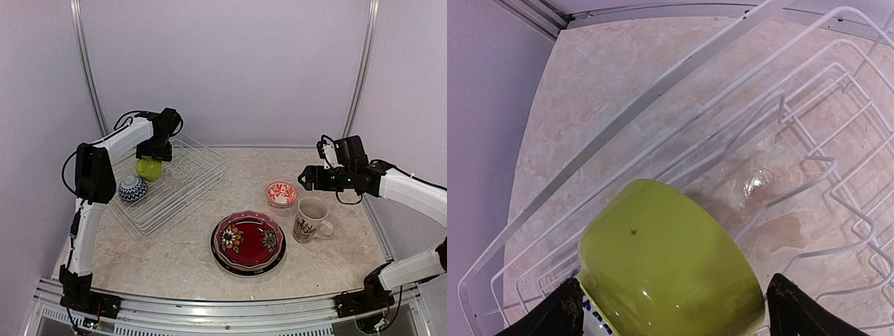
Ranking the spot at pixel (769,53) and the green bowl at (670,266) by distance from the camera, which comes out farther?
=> the spot at pixel (769,53)
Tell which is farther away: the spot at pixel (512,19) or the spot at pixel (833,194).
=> the spot at pixel (512,19)
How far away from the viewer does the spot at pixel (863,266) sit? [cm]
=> 14.7 centimeters
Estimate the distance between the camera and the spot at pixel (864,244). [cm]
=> 14.9 centimeters
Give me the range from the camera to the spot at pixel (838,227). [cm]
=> 16.0 centimeters
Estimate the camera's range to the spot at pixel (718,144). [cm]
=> 20.3 centimeters
